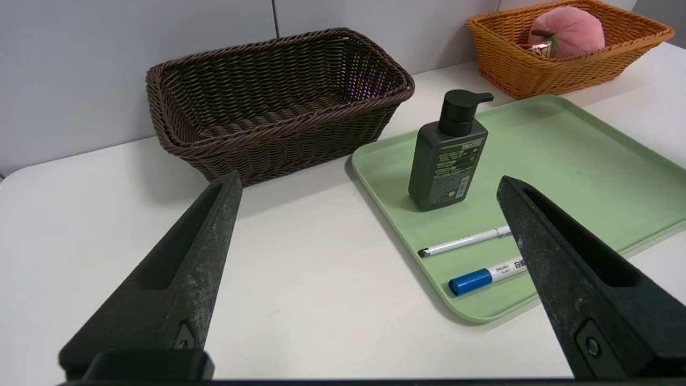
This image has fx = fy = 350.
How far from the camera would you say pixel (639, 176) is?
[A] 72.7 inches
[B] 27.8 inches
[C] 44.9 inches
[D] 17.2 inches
D

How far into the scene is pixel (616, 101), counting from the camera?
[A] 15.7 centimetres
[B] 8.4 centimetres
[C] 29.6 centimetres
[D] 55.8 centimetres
D

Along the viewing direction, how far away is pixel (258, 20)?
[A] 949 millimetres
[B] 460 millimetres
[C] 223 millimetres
B

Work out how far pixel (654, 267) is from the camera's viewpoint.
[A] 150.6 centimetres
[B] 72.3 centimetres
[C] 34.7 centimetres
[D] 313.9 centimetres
C

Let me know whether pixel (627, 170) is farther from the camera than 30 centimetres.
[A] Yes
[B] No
A

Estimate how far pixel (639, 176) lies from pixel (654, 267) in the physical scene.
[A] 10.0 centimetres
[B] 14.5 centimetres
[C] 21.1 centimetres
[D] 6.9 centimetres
B

